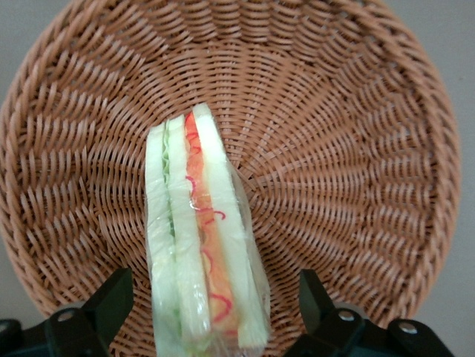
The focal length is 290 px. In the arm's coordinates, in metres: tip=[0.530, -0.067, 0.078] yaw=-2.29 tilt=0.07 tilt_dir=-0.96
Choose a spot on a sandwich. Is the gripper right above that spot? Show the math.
Sandwich: at (204, 238)
Where the gripper would land: (218, 274)
Error right in the image ≈ -0.004 m
Error up in the image ≈ 0.029 m
Image right, in the arm's axes = (cos(yaw), sin(yaw)) = (cos(-2.29), sin(-2.29)) = (-0.659, -0.752)
Image up, in the arm's axes = (-sin(yaw), cos(yaw)) = (0.752, -0.659)
Move = error right × image right + error up × image up = -0.004 × (-0.659, -0.752) + 0.029 × (0.752, -0.659) = (0.024, -0.016) m
Goal = tip + move = (0.530, -0.067) + (0.024, -0.016) = (0.554, -0.083) m
Distance to move = √(0.024² + (-0.016)²) = 0.029 m
Lined up (within 0.02 m)? 0.029 ≥ 0.02, so no
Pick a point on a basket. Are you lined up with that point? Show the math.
Basket: at (349, 149)
Where the gripper would land: (218, 274)
Error right in the image ≈ 0.098 m
Error up in the image ≈ 0.071 m
Image right, in the arm's axes = (cos(yaw), sin(yaw)) = (cos(-2.29), sin(-2.29)) = (-0.659, -0.752)
Image up, in the arm's axes = (-sin(yaw), cos(yaw)) = (0.752, -0.659)
Move = error right × image right + error up × image up = 0.098 × (-0.659, -0.752) + 0.071 × (0.752, -0.659) = (-0.011, -0.120) m
Goal = tip + move = (0.530, -0.067) + (-0.011, -0.120) = (0.519, -0.187) m
Distance to move = √((-0.011)² + (-0.120)²) = 0.121 m
Lined up (within 0.02 m)? 0.121 ≥ 0.02, so no
